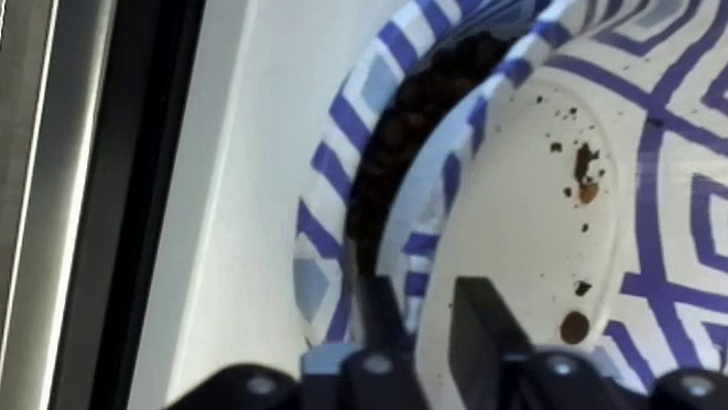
[request] Please report the distance between the lens and the empty bowl @ (534, 192). In m, please.
[reply] 0.256
[request] closer to camera: the spot at (284, 256) or the spot at (366, 140)?
[reply] spot at (366, 140)
[request] is the spot at (316, 292) further away than 0.1 m from cam
True or false?
[reply] true
[request] Say which is nearer to the lens: the spot at (329, 163) or the spot at (446, 281).
[reply] spot at (329, 163)
[request] Next, the distance between the spot at (492, 258) and the empty bowl @ (534, 192). In m, please.
[reply] 0.024
[request] Looking at this photo, what's the depth of the spot at (725, 108)? In m, please.
[reply] 0.247
[request] Give the depth of the spot at (492, 258) relative to the camera. In m, please.
[reply] 0.256
